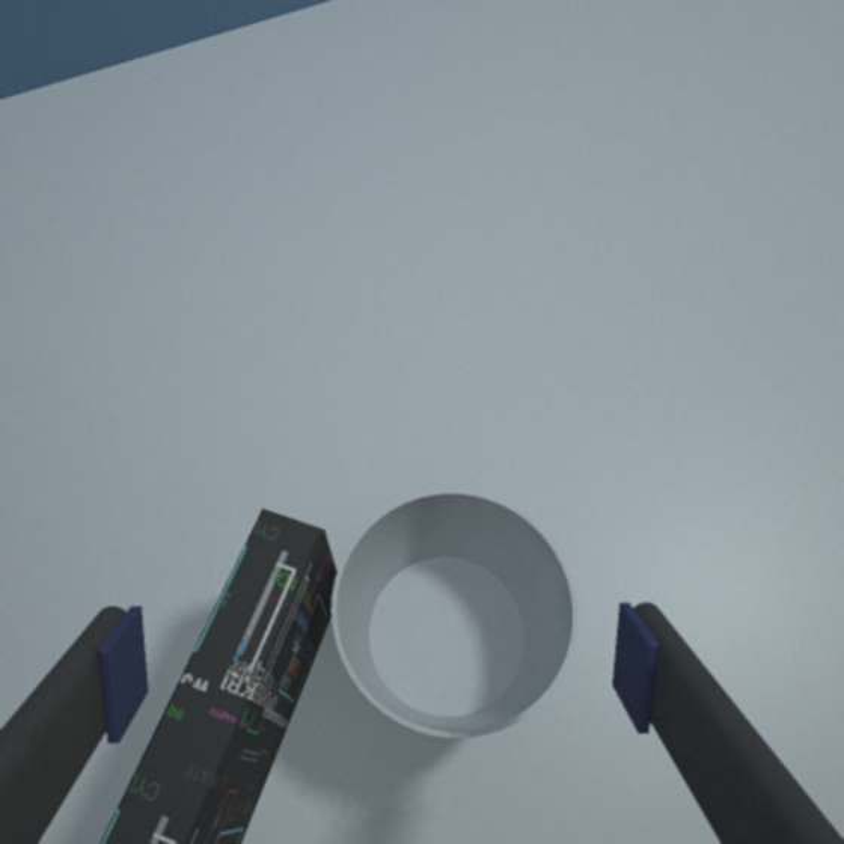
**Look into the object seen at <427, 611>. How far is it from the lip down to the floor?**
about 3.4 centimetres

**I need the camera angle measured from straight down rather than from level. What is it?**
about 29 degrees

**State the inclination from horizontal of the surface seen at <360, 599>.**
about 77 degrees

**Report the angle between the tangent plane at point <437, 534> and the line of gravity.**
about 13 degrees

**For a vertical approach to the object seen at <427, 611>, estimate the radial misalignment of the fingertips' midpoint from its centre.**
about 2.3 centimetres

